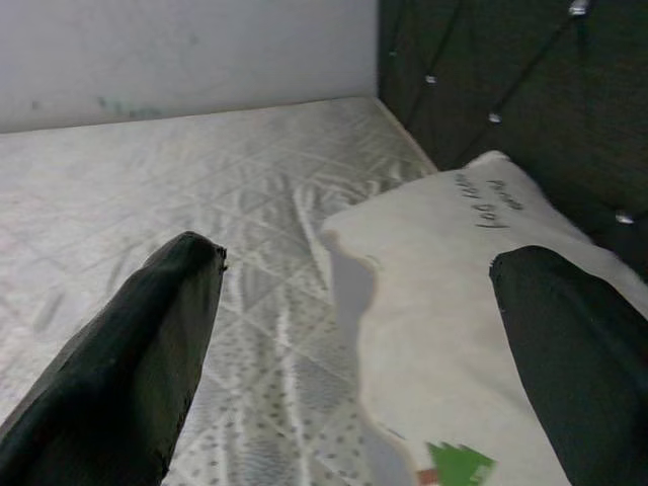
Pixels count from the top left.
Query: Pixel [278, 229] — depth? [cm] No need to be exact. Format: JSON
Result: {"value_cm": 78}
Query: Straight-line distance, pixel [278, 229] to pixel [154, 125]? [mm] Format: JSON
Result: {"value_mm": 679}
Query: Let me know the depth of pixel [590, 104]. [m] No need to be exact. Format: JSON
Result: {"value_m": 0.48}
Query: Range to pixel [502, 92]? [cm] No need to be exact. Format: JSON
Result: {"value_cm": 64}
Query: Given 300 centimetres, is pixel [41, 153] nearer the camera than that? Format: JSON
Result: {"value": true}
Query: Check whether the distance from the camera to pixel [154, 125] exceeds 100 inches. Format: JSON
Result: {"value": false}
